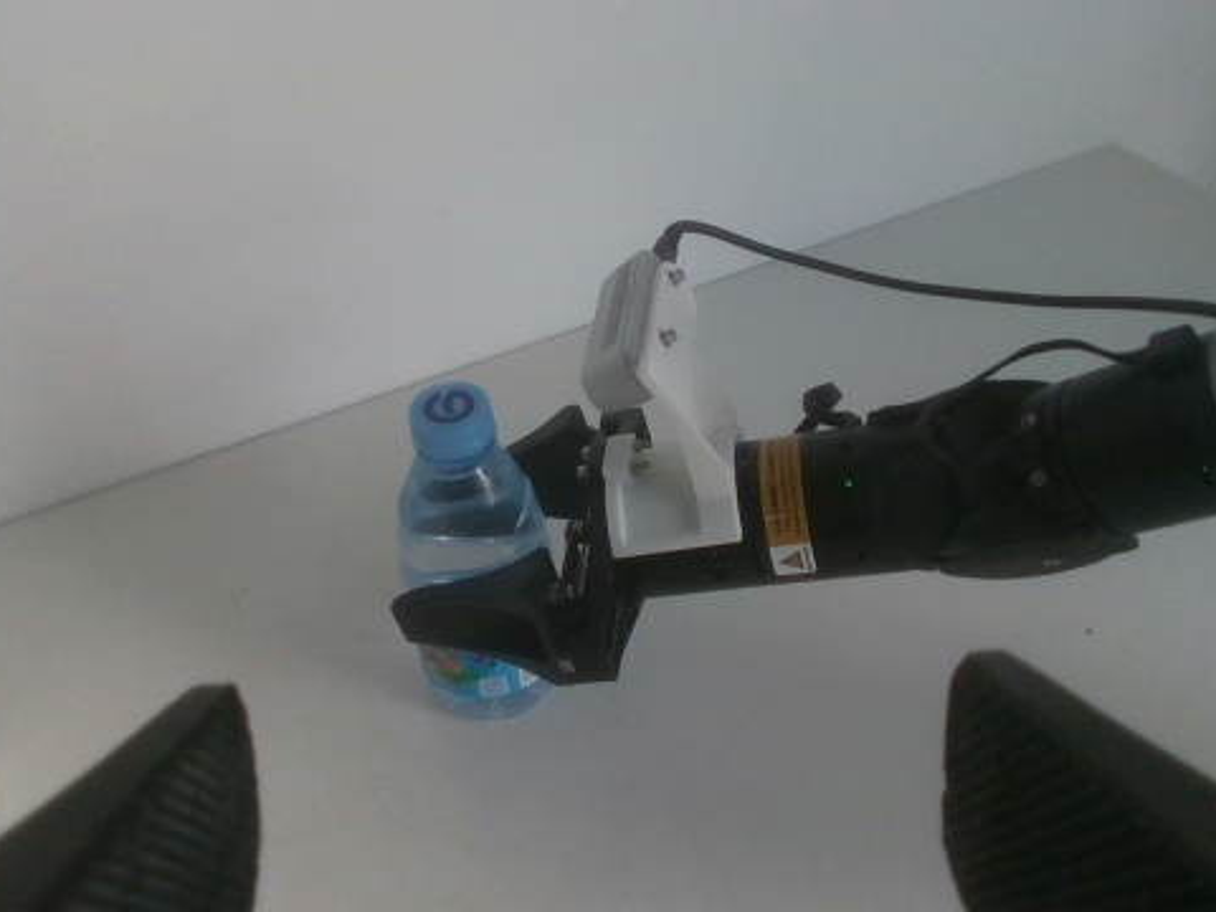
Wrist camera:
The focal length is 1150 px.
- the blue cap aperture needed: 3.2 cm
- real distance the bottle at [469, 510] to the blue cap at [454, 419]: 3.6 cm
